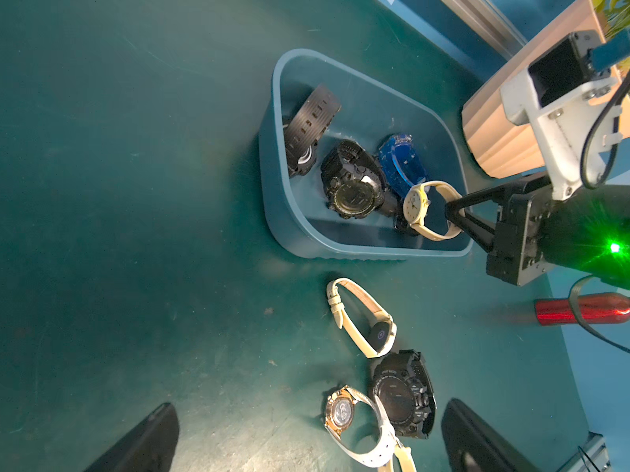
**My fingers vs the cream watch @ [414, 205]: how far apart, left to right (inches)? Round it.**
right 4 inches

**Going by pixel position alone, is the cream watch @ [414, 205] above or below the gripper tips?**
above

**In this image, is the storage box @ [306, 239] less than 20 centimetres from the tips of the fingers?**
yep

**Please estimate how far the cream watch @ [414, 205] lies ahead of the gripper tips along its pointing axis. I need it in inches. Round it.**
approximately 7 inches

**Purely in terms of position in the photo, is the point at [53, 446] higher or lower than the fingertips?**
lower

